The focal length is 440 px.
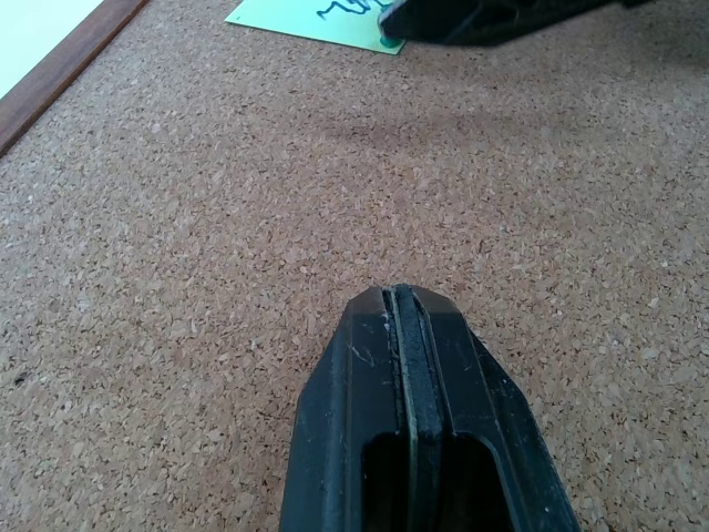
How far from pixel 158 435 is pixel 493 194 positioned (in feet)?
0.343

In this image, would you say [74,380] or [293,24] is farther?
[293,24]

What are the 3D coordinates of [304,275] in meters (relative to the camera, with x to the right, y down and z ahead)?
(-0.013, 0.002, 0.114)

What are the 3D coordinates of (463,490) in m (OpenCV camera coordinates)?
(0.015, 0.031, 0.061)

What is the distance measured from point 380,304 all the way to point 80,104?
0.466 feet

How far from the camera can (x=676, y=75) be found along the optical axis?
0.478 ft

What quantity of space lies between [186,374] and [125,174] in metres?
0.073

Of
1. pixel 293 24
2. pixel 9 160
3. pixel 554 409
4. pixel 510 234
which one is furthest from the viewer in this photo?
pixel 293 24

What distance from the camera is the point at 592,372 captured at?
0.316 ft

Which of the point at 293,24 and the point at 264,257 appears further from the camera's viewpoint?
the point at 293,24

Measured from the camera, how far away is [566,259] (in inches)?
4.39

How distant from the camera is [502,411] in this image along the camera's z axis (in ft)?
0.207

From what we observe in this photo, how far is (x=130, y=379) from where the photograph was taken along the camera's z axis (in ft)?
0.333

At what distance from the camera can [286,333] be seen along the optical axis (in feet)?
0.346

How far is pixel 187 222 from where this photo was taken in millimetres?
125

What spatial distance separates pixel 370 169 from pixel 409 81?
0.043 metres

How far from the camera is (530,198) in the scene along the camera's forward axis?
122 millimetres

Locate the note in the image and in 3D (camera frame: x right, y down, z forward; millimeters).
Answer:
(310, 18), at (-18, -103, 176)
